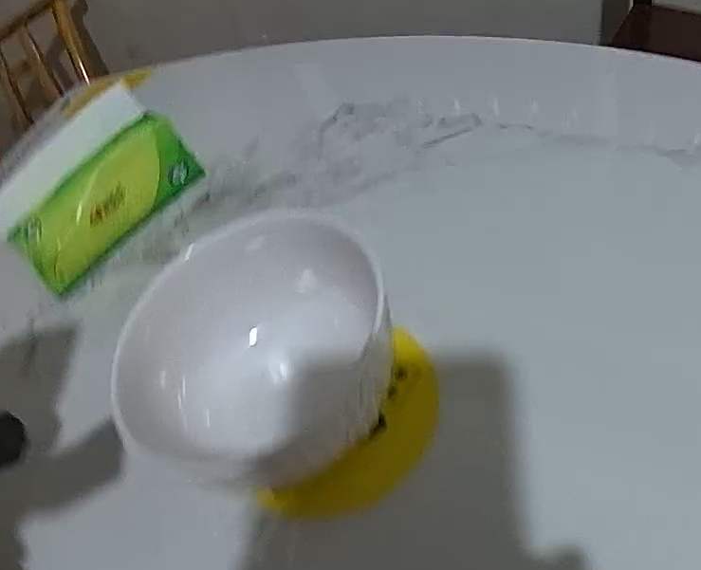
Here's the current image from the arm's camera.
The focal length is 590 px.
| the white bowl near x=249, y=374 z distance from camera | 26.5 cm. |
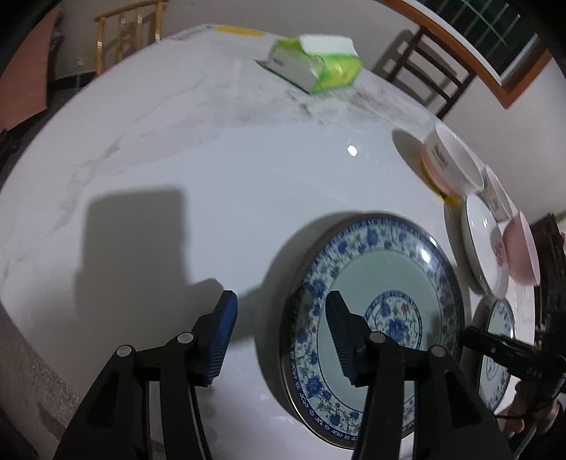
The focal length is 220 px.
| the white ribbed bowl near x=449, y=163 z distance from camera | 19.9 cm. |
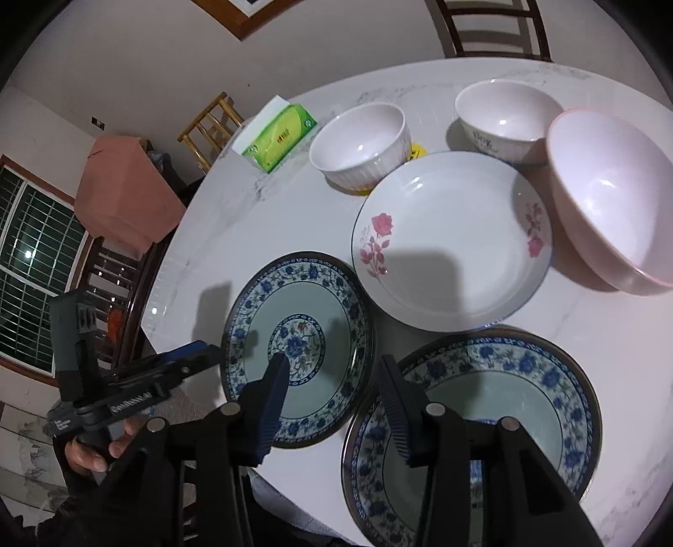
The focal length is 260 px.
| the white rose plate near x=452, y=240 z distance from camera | 20.7 cm. |
